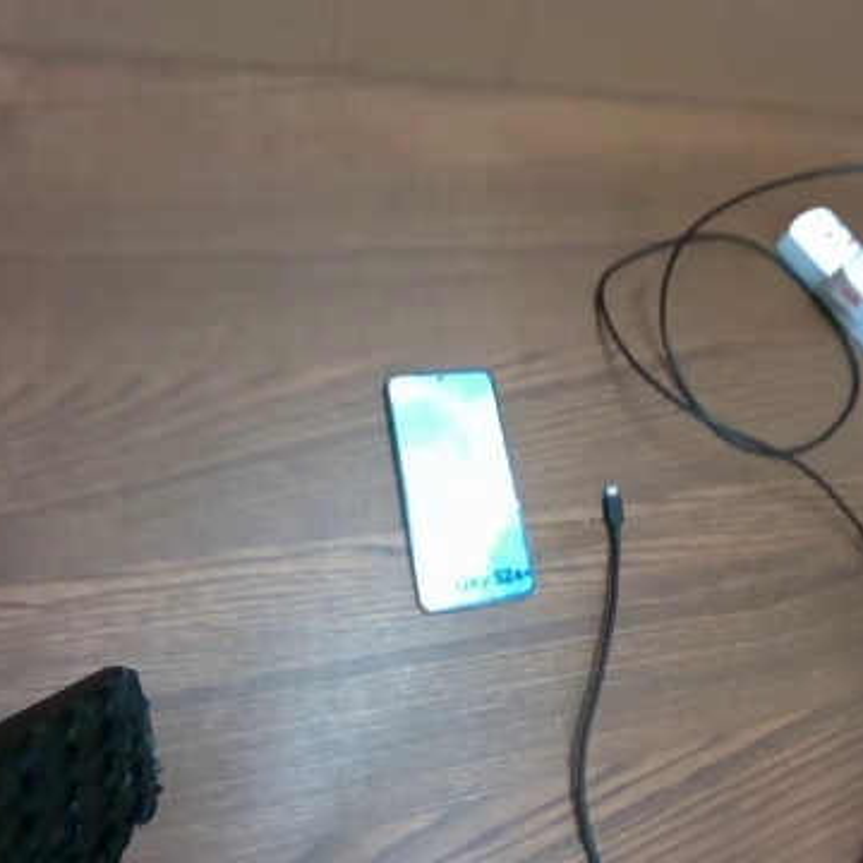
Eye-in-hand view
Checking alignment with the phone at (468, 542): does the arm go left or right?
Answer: I'm going with left.
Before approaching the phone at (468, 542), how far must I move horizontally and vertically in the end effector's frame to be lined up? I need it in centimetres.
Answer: It's 3.7 centimetres left and 20.8 centimetres down.
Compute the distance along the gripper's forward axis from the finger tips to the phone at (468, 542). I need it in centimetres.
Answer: 34.3 centimetres or so.
